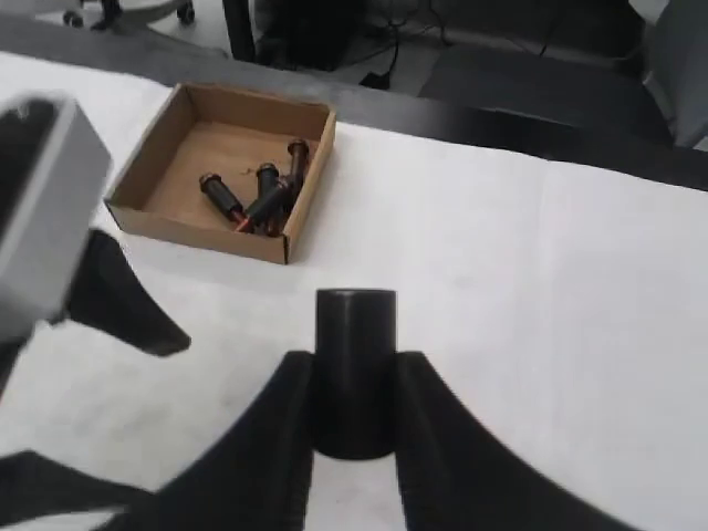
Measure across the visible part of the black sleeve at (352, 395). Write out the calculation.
Actual size ~ 3.3 cm
Endpoints: (351, 459), (354, 289)
Size in pixels = sqrt((354 - 351)**2 + (459 - 289)**2) = 170 px
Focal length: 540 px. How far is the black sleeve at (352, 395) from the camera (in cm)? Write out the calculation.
Distance = focal length * actual size / size in pixels = 540 * 3.3 / 170 = 10.5 cm
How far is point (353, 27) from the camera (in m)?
1.911
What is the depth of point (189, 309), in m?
0.422
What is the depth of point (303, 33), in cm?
172.5
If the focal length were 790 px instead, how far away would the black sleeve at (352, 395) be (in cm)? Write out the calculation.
Distance = focal length * actual size / size in pixels = 790 * 3.3 / 170 = 15.3 cm
